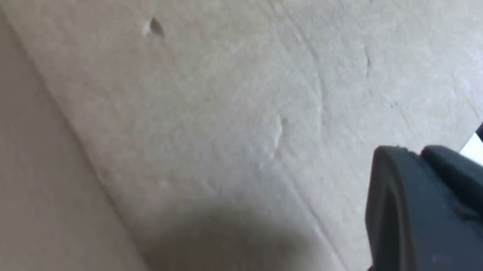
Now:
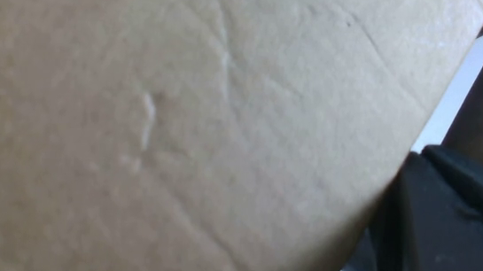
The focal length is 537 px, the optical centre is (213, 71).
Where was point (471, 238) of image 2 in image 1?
on the gripper
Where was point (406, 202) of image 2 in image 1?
on the gripper
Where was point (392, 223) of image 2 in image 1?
on the gripper
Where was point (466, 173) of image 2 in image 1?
on the gripper
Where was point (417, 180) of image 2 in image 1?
on the gripper
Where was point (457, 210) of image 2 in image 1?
on the gripper
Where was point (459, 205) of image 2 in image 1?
on the gripper
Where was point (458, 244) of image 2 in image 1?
on the gripper
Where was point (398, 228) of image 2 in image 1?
on the gripper
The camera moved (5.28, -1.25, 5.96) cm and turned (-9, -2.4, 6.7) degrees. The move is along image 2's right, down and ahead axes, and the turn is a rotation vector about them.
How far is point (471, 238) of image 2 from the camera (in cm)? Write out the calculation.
In image 1: it moves with the camera, so can't triangulate
Depth ≈ 7.9 cm
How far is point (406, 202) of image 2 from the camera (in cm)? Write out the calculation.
In image 1: it moves with the camera, so can't triangulate
Depth ≈ 9.1 cm
